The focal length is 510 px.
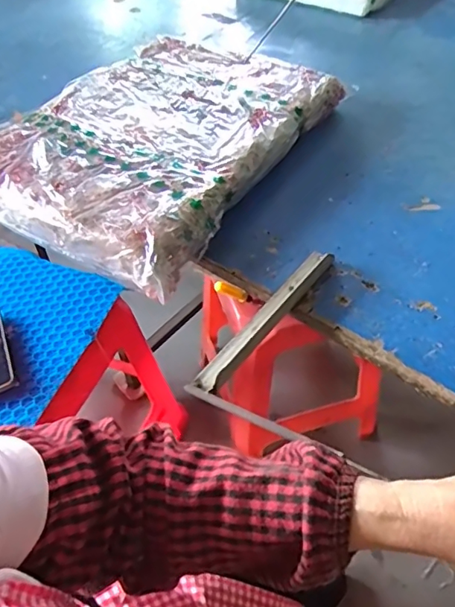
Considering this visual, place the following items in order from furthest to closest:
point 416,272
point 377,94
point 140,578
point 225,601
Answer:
point 377,94 > point 416,272 > point 225,601 > point 140,578

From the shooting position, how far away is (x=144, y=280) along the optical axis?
558 millimetres

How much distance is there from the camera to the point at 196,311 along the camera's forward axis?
1.40 meters

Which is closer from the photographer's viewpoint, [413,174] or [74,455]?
[74,455]

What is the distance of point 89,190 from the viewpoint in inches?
24.24

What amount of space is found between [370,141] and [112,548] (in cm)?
68.3

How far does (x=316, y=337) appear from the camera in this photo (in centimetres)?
92.0

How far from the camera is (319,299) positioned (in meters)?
0.57

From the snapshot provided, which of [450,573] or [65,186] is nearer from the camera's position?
[65,186]

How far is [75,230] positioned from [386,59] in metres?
0.70

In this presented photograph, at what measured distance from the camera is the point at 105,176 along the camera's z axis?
630 mm

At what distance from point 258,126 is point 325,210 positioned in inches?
6.09

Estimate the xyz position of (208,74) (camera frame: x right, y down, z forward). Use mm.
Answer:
(-31, -385, 844)

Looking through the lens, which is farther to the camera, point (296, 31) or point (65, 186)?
point (296, 31)

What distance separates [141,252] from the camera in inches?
21.85

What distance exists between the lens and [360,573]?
1068mm

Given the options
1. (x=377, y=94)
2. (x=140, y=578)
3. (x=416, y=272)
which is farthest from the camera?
(x=377, y=94)

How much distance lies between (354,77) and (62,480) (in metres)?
0.84

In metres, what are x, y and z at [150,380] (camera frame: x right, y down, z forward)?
(-0.173, 0.169, 1.150)

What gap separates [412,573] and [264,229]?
80.2cm

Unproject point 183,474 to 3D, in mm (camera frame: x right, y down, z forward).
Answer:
(-28, 105, 324)

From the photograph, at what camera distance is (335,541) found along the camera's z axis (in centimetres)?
28.6

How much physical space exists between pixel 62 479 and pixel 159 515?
7.2 cm
